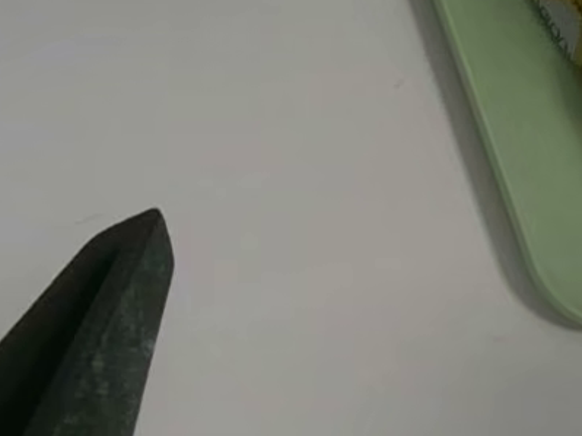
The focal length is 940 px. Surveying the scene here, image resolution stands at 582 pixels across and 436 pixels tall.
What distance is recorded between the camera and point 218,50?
36.5 cm

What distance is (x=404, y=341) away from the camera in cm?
33.2

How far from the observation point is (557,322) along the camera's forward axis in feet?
1.105

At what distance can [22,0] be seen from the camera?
0.367 m

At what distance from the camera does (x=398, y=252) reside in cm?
34.3

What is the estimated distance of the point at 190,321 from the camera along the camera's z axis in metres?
0.332

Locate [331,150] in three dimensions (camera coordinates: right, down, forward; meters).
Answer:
(0.017, -0.025, 0.354)

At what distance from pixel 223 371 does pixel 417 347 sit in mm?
68

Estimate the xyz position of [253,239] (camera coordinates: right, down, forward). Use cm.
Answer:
(-1.2, 0.8, 34.2)

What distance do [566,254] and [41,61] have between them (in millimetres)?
204

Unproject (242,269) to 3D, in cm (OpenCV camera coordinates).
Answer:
(-1.5, 1.8, 33.8)

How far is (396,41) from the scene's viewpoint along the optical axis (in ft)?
1.216

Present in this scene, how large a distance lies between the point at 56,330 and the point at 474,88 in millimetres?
276

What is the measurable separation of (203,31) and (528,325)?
164 mm

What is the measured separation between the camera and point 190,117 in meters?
0.356

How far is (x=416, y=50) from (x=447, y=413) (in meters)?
0.142

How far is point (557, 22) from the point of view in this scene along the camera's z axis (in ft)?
1.195
